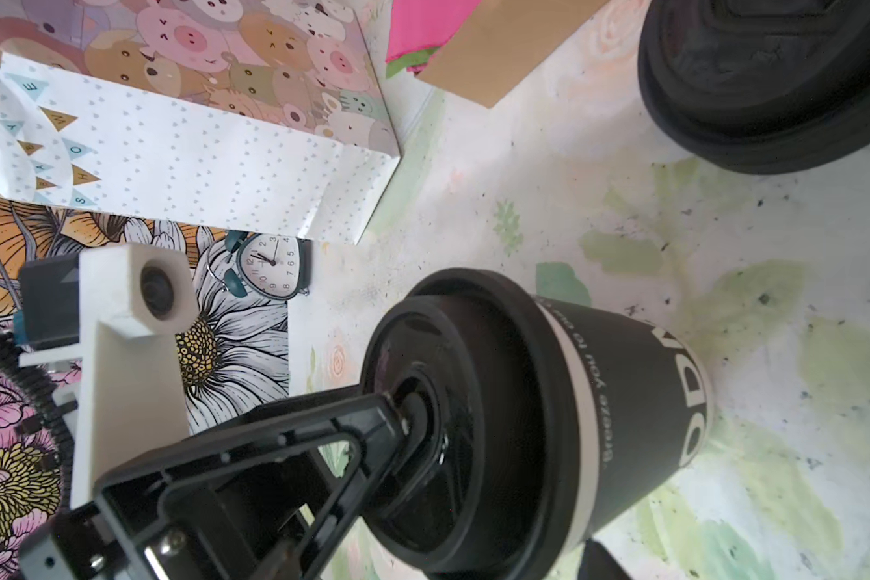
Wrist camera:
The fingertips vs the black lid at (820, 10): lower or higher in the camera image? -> Lower
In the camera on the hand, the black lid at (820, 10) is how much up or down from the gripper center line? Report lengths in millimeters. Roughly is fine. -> Up 104mm
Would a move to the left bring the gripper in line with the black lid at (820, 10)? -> No
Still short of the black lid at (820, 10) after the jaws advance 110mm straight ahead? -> No
